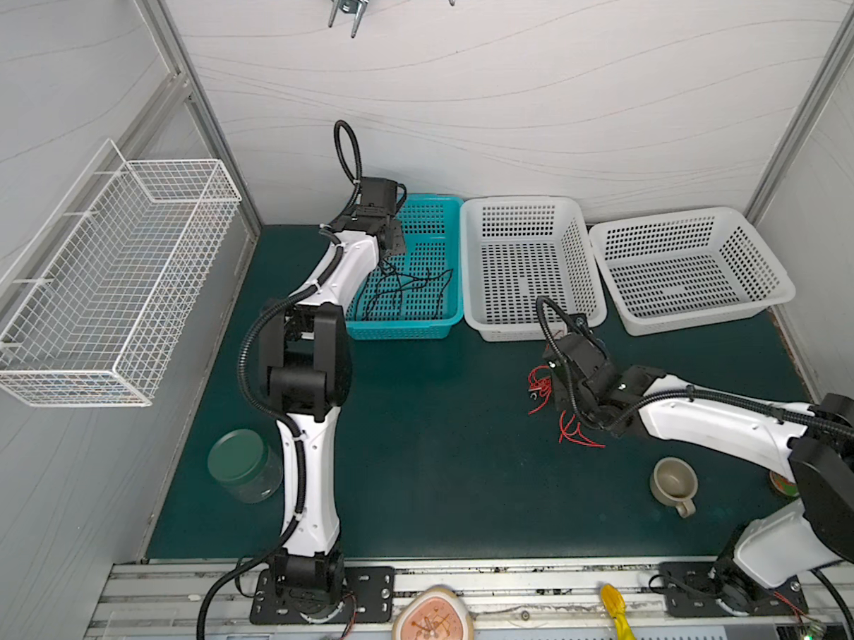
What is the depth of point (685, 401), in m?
0.580
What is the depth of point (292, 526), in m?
0.638
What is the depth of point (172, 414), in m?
0.929
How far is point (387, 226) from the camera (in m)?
0.786
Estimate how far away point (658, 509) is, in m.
0.836
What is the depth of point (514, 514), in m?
0.830
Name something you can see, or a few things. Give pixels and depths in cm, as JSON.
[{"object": "round wooden toy face", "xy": [435, 619], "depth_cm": 70.8}, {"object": "olive ceramic cup", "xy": [674, 481], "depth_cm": 85.5}]
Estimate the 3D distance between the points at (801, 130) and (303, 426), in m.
1.073
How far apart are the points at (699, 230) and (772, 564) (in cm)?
64.1
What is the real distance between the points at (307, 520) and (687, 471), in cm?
57.8
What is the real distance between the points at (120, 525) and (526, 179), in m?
0.979
